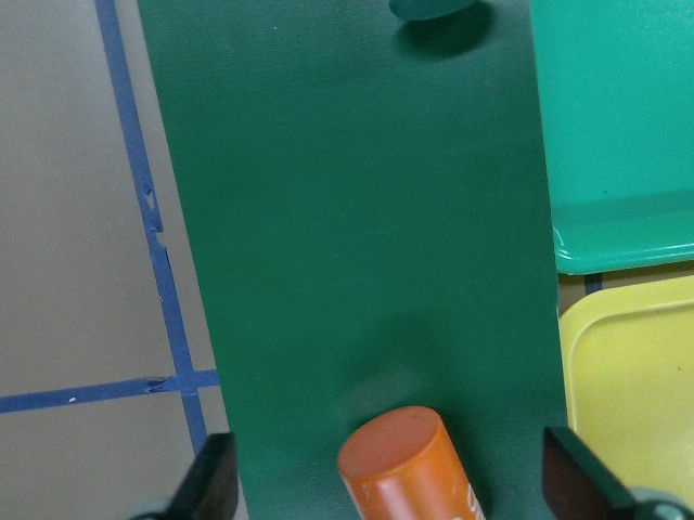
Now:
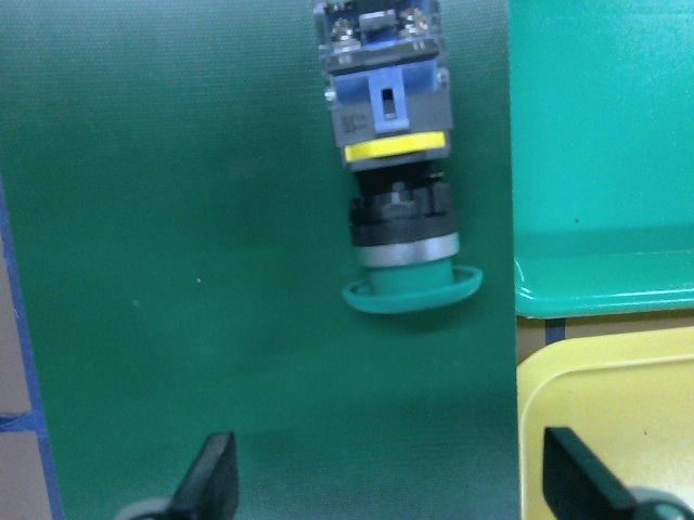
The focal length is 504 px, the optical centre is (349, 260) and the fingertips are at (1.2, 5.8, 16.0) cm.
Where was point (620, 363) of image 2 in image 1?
[652, 307]
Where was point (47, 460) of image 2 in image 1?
[191, 416]
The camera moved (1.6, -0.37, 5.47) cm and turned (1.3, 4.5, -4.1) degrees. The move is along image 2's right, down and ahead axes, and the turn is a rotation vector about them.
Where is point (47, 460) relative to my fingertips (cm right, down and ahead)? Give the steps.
In image 1: (191, 416)
Lens distortion: small
Corrected for the turn = (191, 416) rotated by (-1.3, -4.5, 4.1) degrees = (133, 420)
Disparity in x = 133 - 47 = 86 px
Pixels from centre = 133 - 349 = -216 px
Depth = (focal length · move right - pixels from centre · move ahead) / disparity = (504 · 1.6 - (-216) · 5.47) / 86 = (806.4 - (-1181.52)) / 86 = 1987.92 / 86 = 23.1 cm
Right of the camera = (x - centre x) · depth / focal length = (47 - 349) · 23.1 / 504 = -13.8 cm
Down from the camera = (y - centre y) · depth / focal length = (460 - 260) · 23.1 / 504 = 9.2 cm
Offset = (right, down, depth) - fingertips = (-13.8, 9.2, 23.1) - (1.2, 5.8, 16.0) = (-15.0, 3.4, 7.1) cm
Between the fingers? no
